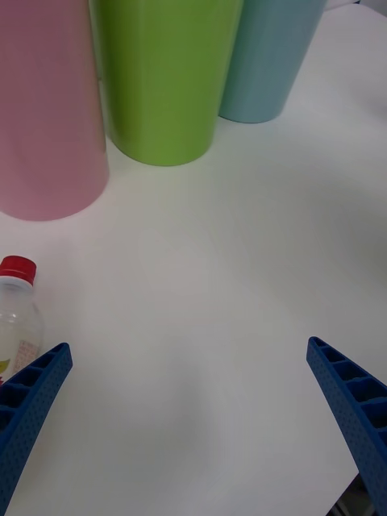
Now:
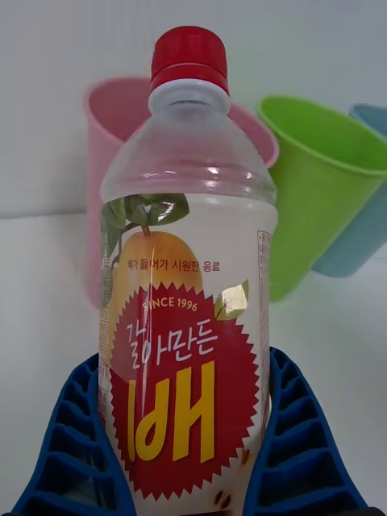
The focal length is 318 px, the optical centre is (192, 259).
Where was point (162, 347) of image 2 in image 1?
out of view
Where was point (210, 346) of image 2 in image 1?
out of view
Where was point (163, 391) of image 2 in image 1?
out of view
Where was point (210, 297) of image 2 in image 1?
out of view
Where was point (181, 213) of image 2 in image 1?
out of view
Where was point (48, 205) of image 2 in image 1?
out of view
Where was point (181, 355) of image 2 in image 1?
out of view
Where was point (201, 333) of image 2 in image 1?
out of view
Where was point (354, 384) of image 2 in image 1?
[267, 225]
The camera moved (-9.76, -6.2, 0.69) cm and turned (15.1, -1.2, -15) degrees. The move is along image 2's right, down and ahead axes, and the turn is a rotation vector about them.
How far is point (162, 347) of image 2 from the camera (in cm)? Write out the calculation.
In image 1: out of view, so can't triangulate
Estimated depth ≈ 9.2 cm
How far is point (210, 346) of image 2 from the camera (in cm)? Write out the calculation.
In image 1: out of view, so can't triangulate
Estimated depth ≈ 9.4 cm
